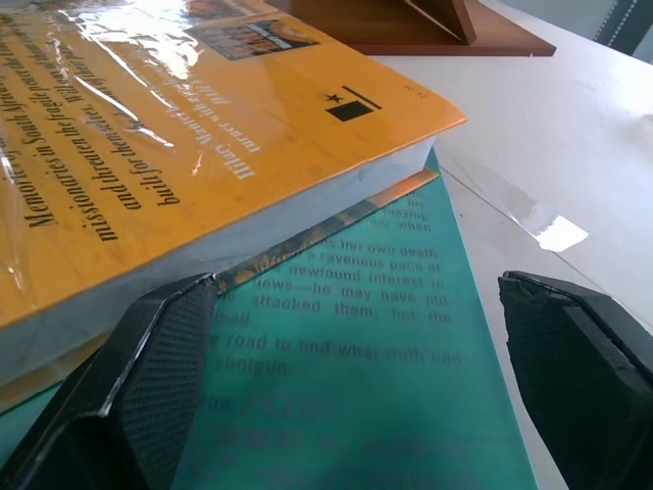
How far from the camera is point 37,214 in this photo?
0.089 meters

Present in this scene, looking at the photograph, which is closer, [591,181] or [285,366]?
[285,366]

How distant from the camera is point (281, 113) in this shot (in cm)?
13.7

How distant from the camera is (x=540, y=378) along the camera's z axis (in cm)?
8.1

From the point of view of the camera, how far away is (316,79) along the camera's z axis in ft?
0.533

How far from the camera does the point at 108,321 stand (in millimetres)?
91

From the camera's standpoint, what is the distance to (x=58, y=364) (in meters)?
0.087

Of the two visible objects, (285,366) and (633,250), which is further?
(633,250)

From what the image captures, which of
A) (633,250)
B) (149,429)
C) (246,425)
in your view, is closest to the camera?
(149,429)

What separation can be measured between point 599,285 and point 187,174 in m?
0.150

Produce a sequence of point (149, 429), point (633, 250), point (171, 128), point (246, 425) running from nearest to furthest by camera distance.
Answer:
1. point (149, 429)
2. point (246, 425)
3. point (171, 128)
4. point (633, 250)

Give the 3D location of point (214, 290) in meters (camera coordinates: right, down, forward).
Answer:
(-0.027, 0.012, 0.102)

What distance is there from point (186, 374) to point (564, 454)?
2.79 inches

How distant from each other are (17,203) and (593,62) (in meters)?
0.463

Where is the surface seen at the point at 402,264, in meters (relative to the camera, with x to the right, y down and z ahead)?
(0.026, 0.007, 0.129)

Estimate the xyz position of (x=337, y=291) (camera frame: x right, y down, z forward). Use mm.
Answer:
(5, 14, 117)

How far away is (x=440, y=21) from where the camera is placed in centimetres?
35.4

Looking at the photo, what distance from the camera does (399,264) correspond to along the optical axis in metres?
0.128

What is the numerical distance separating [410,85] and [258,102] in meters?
0.068

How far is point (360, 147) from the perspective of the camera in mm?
127

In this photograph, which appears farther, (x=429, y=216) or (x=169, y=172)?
(x=429, y=216)

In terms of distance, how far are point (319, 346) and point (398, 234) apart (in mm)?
54

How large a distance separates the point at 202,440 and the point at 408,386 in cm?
4.9
